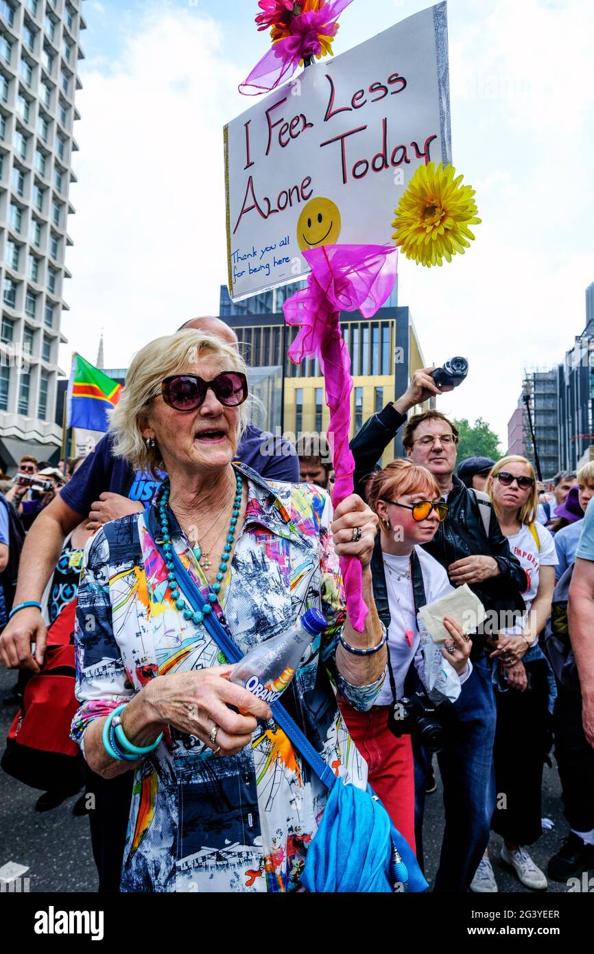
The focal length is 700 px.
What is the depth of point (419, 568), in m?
1.629
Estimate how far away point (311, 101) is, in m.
1.217
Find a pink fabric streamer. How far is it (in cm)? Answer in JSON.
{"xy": [329, 345], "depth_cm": 103.0}
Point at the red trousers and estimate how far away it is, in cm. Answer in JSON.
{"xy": [386, 763], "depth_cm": 146.5}
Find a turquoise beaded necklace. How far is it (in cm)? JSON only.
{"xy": [222, 563], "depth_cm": 100.9}
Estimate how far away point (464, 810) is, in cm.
161.2
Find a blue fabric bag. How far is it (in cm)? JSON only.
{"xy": [347, 811], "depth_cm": 93.3}
